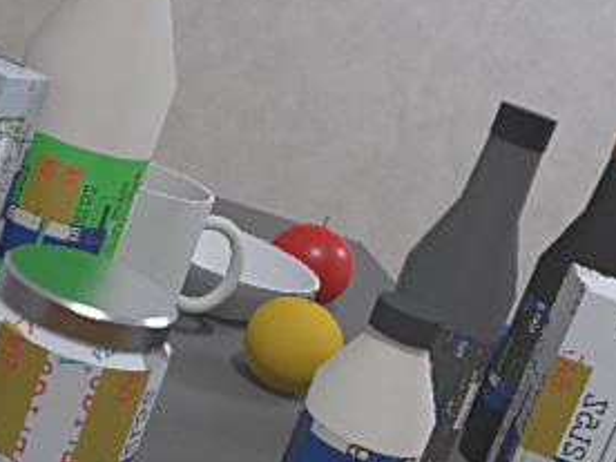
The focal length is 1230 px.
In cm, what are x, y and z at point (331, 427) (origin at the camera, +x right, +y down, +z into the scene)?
(0.9, 8.3, 53.3)

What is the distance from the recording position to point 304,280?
0.957 meters

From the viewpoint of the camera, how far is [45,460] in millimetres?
492

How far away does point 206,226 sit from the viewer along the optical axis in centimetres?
80.8

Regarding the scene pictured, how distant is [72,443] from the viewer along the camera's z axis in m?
0.493

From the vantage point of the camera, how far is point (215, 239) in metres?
0.994

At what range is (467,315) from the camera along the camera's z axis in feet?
2.105

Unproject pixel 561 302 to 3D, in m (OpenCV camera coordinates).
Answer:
(0.139, 0.039, 0.711)

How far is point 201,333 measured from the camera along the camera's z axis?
85.8cm

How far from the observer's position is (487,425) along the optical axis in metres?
0.814

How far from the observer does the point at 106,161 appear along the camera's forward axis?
0.568m
